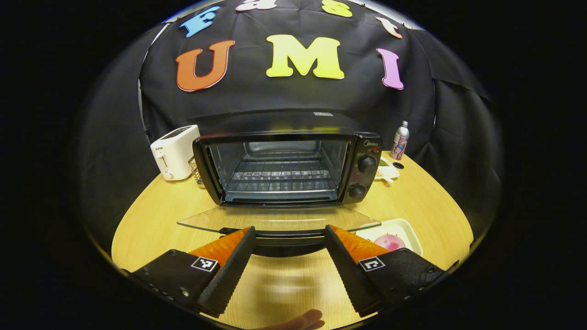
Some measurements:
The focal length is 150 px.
Distance, the point at (310, 91) to the point at (258, 148)?
1) 207 millimeters 2) 566 millimeters 3) 342 millimeters
3
I'd like the distance from the camera to the point at (264, 261).
1) 325 millimeters 2) 198 millimeters
2
Between the point at (264, 261) and the point at (224, 93), what's the distance?
1) 1123 millimeters 2) 640 millimeters 3) 365 millimeters
2
